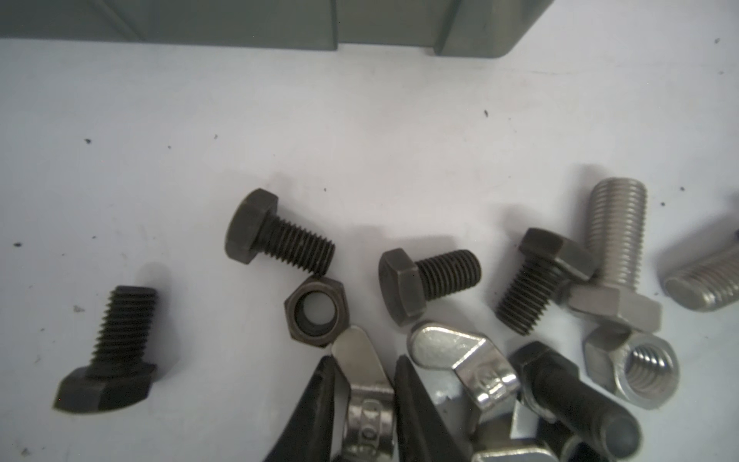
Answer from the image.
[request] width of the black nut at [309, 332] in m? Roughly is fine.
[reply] Roughly 0.02 m
